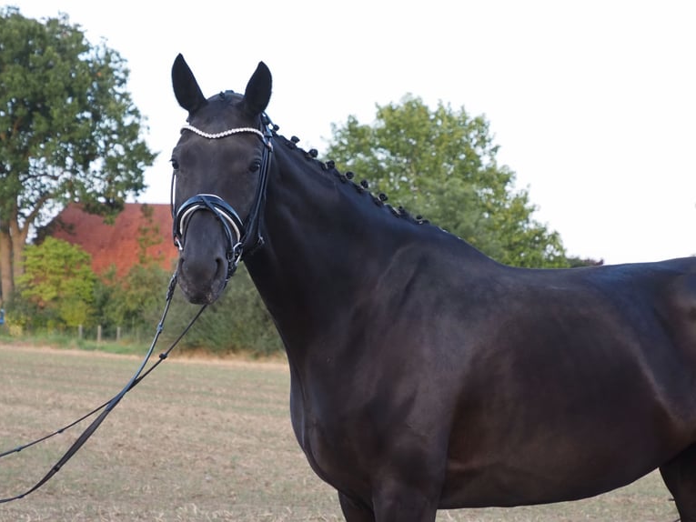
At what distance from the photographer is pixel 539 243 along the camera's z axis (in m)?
56.4

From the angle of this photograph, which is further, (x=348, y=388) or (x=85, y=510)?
(x=85, y=510)

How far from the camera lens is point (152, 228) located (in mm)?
64743

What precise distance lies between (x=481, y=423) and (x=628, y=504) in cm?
721

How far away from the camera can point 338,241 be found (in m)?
4.35

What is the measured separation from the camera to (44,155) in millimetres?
56553

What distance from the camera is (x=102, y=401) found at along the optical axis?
20.1 meters

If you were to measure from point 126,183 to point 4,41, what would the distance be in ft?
39.2

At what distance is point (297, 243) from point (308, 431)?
2.92 feet

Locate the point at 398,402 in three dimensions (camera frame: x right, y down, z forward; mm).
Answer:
(229, 635, 3990)

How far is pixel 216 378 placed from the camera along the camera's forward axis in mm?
28779

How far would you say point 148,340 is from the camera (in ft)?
158

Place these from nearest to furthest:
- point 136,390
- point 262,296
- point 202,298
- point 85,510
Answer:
point 202,298 < point 262,296 < point 85,510 < point 136,390

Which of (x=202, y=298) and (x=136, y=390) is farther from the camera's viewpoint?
(x=136, y=390)

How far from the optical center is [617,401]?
4282 millimetres

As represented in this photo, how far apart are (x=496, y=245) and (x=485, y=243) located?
1.25 meters

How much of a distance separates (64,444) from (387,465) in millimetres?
10712

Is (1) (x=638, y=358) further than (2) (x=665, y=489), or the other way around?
(2) (x=665, y=489)

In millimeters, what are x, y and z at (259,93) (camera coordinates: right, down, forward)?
(-398, -758, 4012)

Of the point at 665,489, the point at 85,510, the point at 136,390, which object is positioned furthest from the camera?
the point at 136,390

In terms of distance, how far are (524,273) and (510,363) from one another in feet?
1.98

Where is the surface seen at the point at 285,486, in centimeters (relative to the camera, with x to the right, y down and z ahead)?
(-77, 277, 1091)

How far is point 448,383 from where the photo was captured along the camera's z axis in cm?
404
